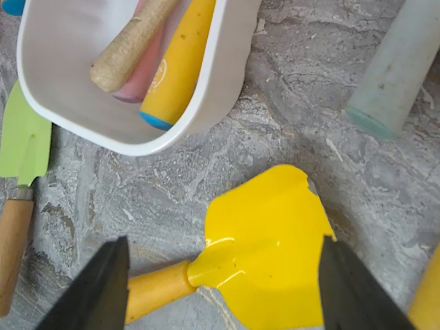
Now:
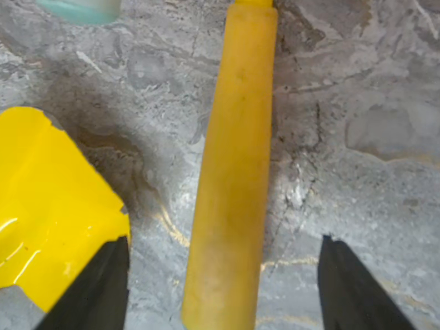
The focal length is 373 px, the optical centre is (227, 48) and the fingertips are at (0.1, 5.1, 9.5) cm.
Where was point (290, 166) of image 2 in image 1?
out of view
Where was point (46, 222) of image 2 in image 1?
[259, 252]
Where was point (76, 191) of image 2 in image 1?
[299, 242]
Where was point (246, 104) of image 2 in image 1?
out of view
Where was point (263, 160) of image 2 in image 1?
out of view
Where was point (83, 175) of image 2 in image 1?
[311, 233]
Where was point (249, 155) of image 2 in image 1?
out of view
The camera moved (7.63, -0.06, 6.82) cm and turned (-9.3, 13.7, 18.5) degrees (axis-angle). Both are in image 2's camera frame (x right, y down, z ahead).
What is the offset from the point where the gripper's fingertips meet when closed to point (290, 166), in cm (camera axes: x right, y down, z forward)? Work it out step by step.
In image 1: out of view, so can't triangulate
Depth ≈ 14.0 cm
Right of the camera ≈ 2.4 cm
Down from the camera ≈ 4.2 cm
Offset = (right, down, depth) - fingertips = (2.4, 4.2, 14.0) - (0.1, 5.1, 9.5) = (2.3, -0.9, 4.5) cm
Is that point where the fingertips would close? no
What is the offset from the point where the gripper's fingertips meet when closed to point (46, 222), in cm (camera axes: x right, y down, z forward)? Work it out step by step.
In image 1: (259, 252)
Lens distortion: small
Corrected for the turn = (259, 252) rotated by (9.3, -13.7, -18.5) degrees = (221, 173)
Disparity in x = 221 - 46 = 175 px
Pixels from centre = 221 - 227 = -6 px
Depth = (focal length * move right - pixels from centre * move ahead) / disparity = (373 * 7.63 - (-6) * 6.82) / 175 = (2845.99 - (-40.92)) / 175 = 2886.91 / 175 = 16.5 cm
Right of the camera ≈ -7.9 cm
Down from the camera ≈ 7.2 cm
Offset = (right, down, depth) - fingertips = (-7.9, 7.2, 16.5) - (0.1, 5.1, 9.5) = (-8.0, 2.1, 7.0) cm
Is that point where the fingertips would close? no
